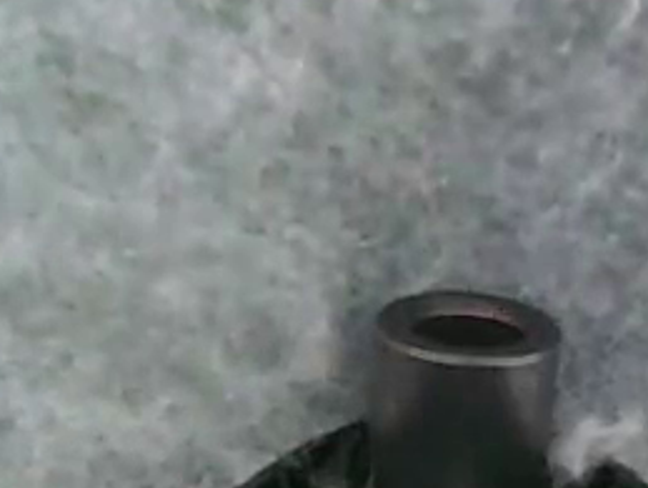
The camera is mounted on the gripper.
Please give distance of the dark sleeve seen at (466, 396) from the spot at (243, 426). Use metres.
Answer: 0.035 m.
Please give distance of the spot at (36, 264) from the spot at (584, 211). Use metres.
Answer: 0.058 m.
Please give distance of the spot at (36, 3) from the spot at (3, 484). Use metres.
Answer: 0.055 m.
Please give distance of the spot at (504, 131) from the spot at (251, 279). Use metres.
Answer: 0.031 m.
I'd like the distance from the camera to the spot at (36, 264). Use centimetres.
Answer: 12.7 cm.
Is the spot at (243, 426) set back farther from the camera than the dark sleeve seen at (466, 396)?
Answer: Yes.
